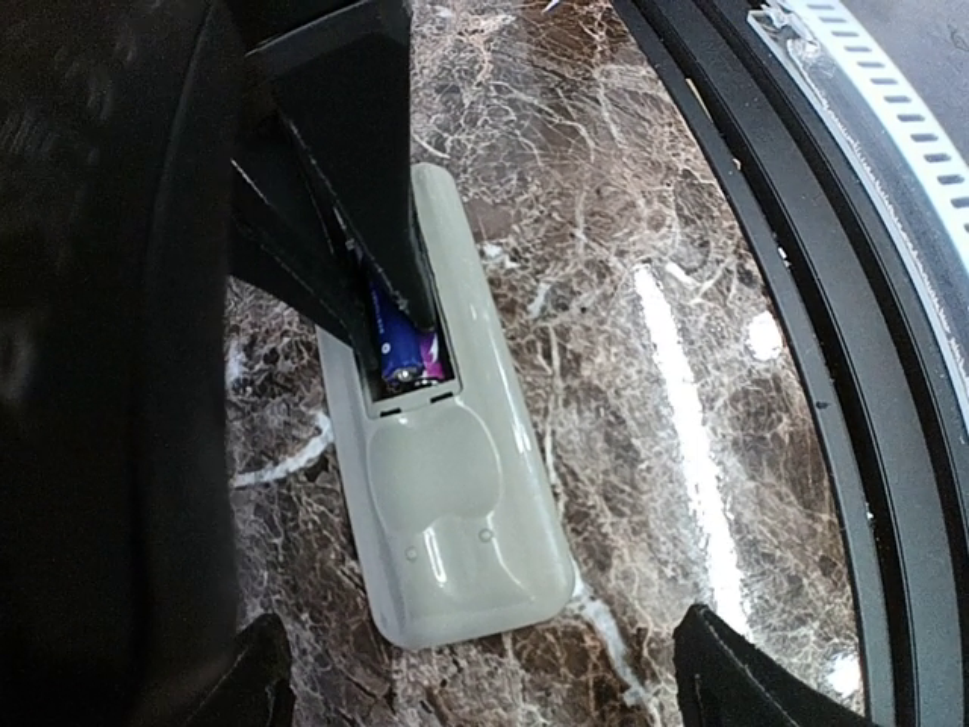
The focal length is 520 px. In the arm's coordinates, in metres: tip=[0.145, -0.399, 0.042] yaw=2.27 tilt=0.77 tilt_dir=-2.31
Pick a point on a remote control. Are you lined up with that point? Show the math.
Remote control: at (454, 500)
Where the gripper would land if it went straight down: (491, 630)
Error right in the picture: about -0.007 m
Error up in the picture: about 0.029 m
Picture right, in the arm's axes = (cos(yaw), sin(yaw)) = (cos(2.27), sin(2.27)) = (-0.644, 0.765)
Picture up, in the arm's axes = (-sin(yaw), cos(yaw)) = (-0.765, -0.644)
Move = error right * picture right + error up * picture up = -0.007 * (-0.644, 0.765) + 0.029 * (-0.765, -0.644) = (-0.018, -0.024) m
New position = tip + move = (0.145, -0.399) + (-0.018, -0.024) = (0.127, -0.423) m
Distance to move = sqrt((-0.018)^2 + (-0.024)^2) = 0.030 m
Lined up (within 0.02 m)? 0.030 >= 0.02, so no
